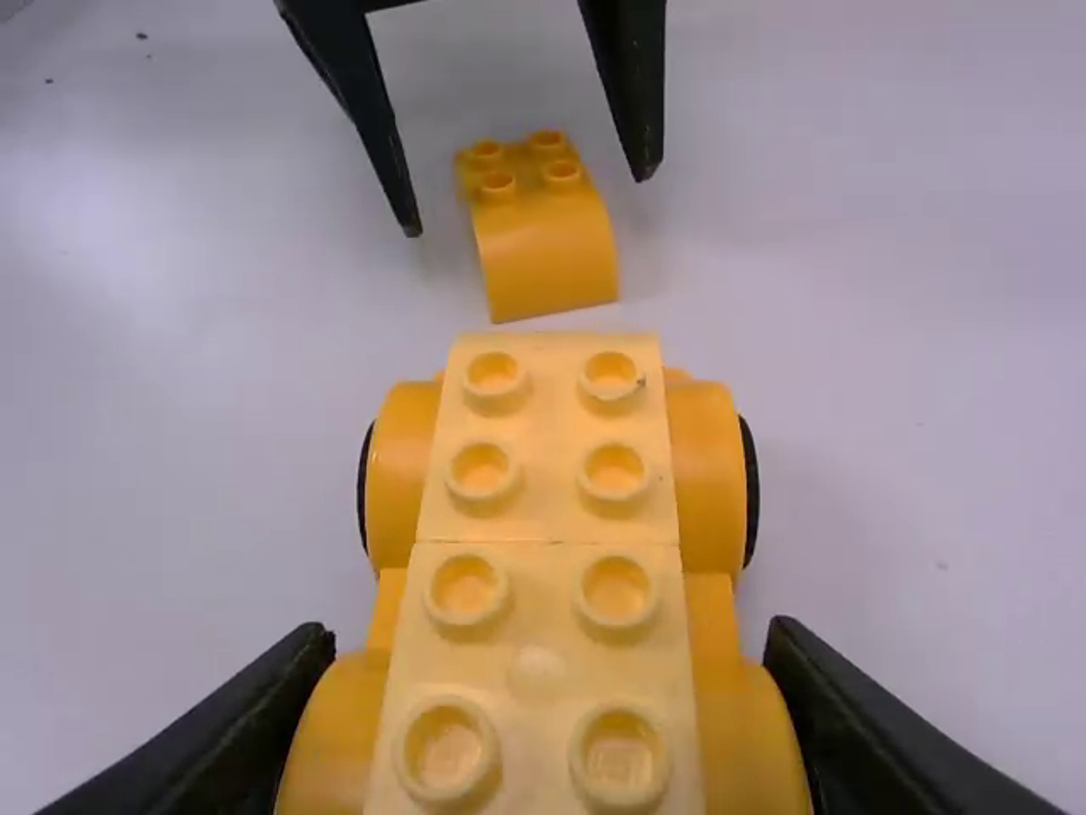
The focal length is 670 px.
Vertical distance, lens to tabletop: 109 millimetres.
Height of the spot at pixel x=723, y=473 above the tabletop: 32 millimetres.
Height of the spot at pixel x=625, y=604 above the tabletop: 39 millimetres.
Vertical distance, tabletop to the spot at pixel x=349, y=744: 34 millimetres.
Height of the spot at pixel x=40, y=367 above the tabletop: 0 millimetres.
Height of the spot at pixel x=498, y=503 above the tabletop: 41 millimetres.
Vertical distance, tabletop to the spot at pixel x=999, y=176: 0 millimetres.
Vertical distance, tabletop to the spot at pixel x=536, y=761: 39 millimetres.
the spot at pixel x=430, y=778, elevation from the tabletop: 38 millimetres.
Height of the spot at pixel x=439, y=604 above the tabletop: 40 millimetres.
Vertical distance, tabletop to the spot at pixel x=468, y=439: 42 millimetres.
